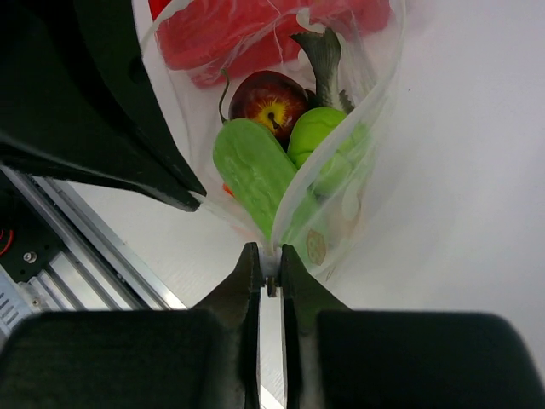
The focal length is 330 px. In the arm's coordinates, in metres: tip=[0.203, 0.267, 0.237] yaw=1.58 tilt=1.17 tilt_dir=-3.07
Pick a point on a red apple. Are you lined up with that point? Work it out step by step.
Red apple: at (269, 98)
Spot straight below the gripper: (271, 251)
Error right in the picture ≈ -0.018 m
Error up in the picture ≈ 0.150 m
Picture right, in the arm's axes = (cos(yaw), sin(yaw)) = (cos(1.58), sin(1.58)) = (-0.009, 1.000)
Picture up, in the arm's axes = (-sin(yaw), cos(yaw)) = (-1.000, -0.009)
Move = error right × picture right + error up × picture up = -0.018 × (-0.009, 1.000) + 0.150 × (-1.000, -0.009) = (-0.150, -0.019) m
Goal = tip + move = (0.203, 0.267) + (-0.150, -0.019) = (0.053, 0.248) m
Distance to move = √((-0.150)² + (-0.019)²) = 0.151 m
Lined up (within 0.02 m)? 0.151 ≥ 0.02, so no
